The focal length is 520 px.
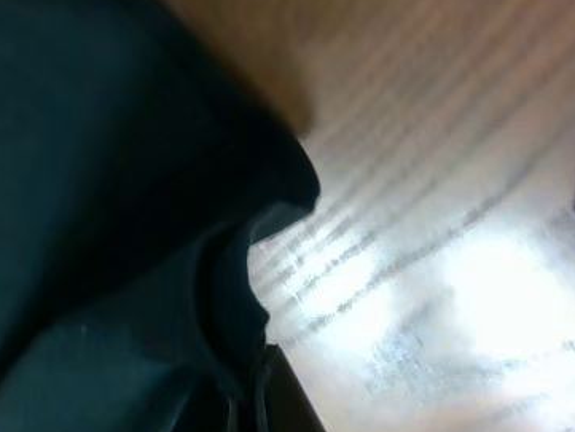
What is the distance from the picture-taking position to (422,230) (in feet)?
0.55

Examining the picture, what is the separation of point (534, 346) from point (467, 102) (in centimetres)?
8.9

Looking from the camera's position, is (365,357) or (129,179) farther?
(365,357)

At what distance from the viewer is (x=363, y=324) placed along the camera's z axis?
0.18 metres

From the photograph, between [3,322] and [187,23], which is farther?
[3,322]

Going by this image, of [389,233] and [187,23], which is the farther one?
[389,233]

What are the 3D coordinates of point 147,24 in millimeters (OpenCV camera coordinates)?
(-40, -54, 142)

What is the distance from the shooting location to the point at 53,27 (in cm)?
13.6

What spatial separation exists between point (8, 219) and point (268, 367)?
116 mm

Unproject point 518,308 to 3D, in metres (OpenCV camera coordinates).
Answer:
(0.076, 0.030, 0.178)

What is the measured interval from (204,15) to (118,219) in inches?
2.71

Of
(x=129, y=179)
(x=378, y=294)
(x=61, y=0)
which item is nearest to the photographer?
(x=61, y=0)

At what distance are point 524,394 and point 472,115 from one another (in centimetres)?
10.4

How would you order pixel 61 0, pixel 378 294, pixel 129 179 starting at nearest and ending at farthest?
pixel 61 0 → pixel 129 179 → pixel 378 294

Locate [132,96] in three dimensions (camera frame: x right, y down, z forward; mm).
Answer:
(-45, -35, 147)

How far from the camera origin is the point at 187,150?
0.511 feet

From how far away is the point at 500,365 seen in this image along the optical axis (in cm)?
18.8

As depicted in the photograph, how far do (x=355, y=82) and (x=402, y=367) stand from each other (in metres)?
0.10

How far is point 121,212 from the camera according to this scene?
16.3 centimetres

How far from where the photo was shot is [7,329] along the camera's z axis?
0.574 ft

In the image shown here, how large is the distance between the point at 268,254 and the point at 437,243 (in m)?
0.06

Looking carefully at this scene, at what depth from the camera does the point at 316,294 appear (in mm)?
181

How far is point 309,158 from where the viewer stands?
0.16 meters
